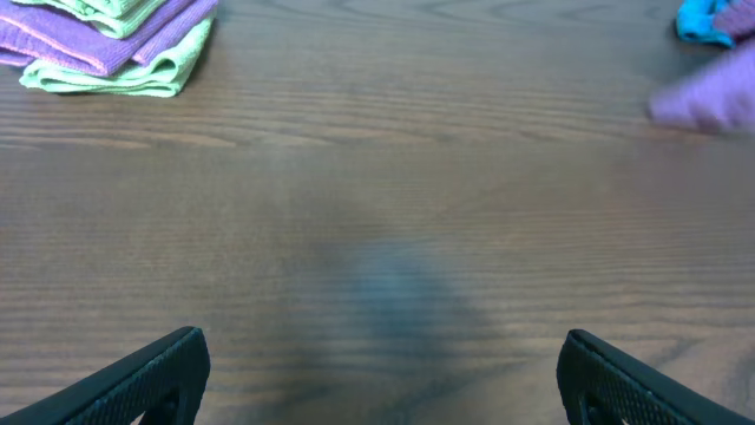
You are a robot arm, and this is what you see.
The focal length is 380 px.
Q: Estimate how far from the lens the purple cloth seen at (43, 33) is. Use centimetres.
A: Its depth is about 28.1 centimeters.
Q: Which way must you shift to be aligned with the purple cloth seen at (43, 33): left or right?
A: Should be left.
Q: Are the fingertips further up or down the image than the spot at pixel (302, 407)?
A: In the image, the fingertips appear further up.
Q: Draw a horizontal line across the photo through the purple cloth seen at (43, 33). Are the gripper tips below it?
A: Yes.
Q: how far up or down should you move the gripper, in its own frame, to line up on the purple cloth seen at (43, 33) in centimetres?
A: It's 6.8 centimeters up.
